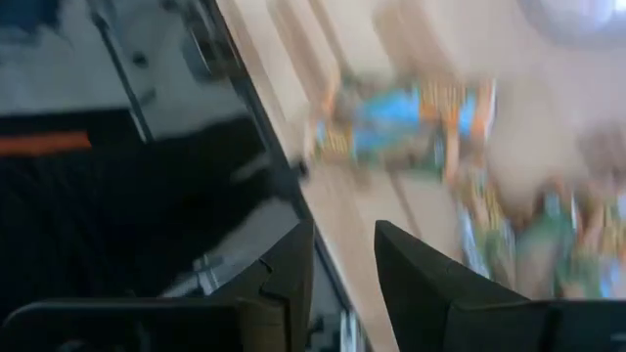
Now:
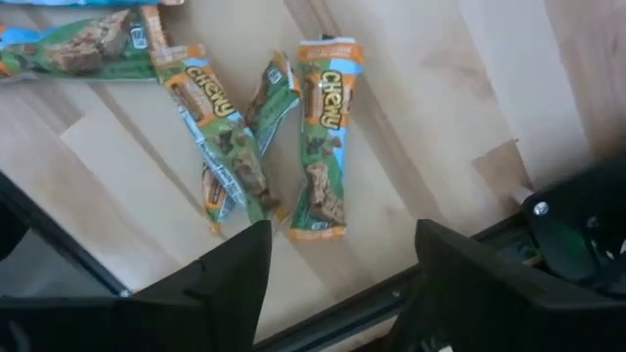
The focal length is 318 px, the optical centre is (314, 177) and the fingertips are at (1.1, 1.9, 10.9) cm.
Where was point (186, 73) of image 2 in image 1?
[475, 193]
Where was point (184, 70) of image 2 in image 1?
[474, 190]
